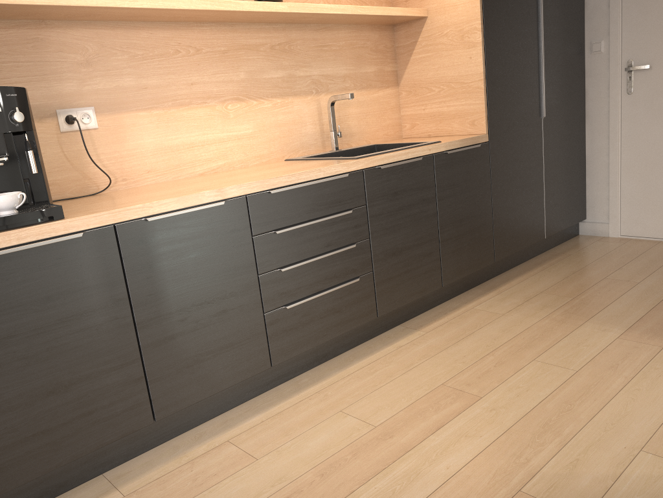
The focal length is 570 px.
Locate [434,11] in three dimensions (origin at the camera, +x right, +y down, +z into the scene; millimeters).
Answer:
(571, -1313, 3176)

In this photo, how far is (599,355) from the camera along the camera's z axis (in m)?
2.31

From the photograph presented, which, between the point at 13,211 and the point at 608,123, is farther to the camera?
the point at 608,123

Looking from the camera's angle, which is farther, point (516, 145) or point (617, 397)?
point (516, 145)

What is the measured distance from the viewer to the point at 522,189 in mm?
3444

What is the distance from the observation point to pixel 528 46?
3325 millimetres

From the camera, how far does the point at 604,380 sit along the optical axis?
6.92 ft

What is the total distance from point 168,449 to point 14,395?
560mm

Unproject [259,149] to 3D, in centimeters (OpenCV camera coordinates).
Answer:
(-35, -49, 284)

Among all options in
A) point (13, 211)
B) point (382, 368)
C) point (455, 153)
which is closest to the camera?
point (13, 211)

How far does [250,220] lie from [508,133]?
5.99ft

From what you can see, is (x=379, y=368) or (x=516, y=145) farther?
(x=516, y=145)

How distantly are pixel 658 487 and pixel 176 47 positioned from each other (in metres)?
2.37

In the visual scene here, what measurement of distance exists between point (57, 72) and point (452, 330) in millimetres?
2000

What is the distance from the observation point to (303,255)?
7.64 ft

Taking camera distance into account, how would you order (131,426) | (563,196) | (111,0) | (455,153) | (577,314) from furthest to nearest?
(563,196) > (455,153) > (577,314) > (111,0) > (131,426)

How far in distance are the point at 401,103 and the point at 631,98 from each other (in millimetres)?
1510

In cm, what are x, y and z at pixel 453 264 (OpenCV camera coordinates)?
(65, 8, 304)

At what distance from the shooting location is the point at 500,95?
3.18 m

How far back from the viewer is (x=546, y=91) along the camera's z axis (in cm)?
352

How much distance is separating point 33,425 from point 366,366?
1.28m

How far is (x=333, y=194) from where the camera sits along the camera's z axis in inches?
94.6

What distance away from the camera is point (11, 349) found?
1.62 m
